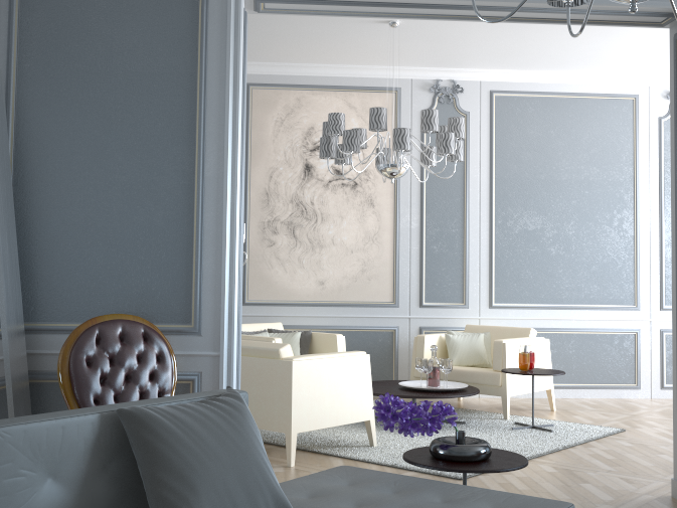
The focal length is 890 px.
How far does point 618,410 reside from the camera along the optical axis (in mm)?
6858

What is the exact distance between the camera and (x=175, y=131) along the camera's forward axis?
370 cm

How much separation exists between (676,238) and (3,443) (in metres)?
3.24

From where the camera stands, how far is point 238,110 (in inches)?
147

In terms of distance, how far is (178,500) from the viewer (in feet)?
6.47

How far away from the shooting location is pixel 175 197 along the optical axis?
12.1ft

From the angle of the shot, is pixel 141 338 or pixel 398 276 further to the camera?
pixel 398 276

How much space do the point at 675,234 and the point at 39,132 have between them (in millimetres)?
2853

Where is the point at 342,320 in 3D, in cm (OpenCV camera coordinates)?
(3, 55, 739)

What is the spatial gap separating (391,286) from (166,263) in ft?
12.9

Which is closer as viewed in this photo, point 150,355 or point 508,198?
point 150,355

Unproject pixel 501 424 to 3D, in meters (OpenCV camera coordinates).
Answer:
(1.10, 1.14, 6.07)

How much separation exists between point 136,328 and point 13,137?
37.7 inches

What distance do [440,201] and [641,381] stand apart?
228 cm

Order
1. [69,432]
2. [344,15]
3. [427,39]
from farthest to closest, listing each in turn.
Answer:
[427,39] → [344,15] → [69,432]

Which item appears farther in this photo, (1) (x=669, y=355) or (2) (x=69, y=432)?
(1) (x=669, y=355)

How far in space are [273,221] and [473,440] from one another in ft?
14.8

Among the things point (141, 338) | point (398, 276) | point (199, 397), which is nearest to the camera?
point (199, 397)

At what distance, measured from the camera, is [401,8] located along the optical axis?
3.95 metres

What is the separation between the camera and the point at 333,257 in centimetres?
739

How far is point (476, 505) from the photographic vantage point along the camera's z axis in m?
2.48

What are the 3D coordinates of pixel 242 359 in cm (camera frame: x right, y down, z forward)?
(-53, 58, 495)

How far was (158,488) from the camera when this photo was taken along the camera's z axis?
1974 millimetres
